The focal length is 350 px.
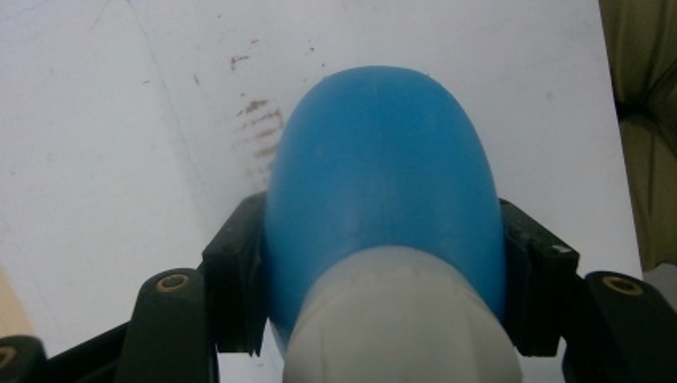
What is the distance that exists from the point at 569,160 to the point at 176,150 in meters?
0.291

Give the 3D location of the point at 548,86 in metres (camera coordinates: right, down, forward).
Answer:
(0.144, -0.072, 0.237)

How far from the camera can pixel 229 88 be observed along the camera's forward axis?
25.4cm

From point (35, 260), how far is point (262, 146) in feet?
0.749

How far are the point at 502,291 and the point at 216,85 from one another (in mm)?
238

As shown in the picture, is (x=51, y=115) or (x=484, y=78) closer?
(x=484, y=78)

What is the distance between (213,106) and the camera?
0.847 ft

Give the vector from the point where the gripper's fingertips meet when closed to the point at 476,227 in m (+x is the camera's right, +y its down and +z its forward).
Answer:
(0.022, 0.001, -0.033)

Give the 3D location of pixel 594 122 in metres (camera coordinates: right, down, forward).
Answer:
(0.178, -0.049, 0.239)

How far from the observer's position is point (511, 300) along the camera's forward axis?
0.270 ft

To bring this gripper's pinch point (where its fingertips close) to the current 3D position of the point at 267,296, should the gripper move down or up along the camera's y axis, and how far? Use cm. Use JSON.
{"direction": "down", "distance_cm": 1.9}

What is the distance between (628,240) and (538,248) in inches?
9.69

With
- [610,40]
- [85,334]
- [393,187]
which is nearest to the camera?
[393,187]

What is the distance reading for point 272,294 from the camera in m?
0.085

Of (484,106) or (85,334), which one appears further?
(85,334)

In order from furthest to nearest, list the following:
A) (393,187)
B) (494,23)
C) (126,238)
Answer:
(126,238) > (494,23) > (393,187)

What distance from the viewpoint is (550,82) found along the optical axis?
23.6 centimetres

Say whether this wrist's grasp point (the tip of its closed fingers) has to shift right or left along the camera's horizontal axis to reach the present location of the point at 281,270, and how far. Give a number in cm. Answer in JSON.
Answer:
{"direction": "left", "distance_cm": 2.3}

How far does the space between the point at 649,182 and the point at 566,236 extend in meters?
0.208

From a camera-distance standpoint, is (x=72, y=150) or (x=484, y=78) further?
(x=72, y=150)

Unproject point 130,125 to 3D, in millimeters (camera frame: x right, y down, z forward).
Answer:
(-161, -52, 266)

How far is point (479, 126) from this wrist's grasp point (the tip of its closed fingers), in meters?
0.169

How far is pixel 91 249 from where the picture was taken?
291mm

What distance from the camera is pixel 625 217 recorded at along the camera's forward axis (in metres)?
0.250

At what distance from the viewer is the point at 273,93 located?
0.829 feet

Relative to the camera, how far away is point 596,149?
0.796ft

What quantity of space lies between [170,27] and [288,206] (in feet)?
0.767
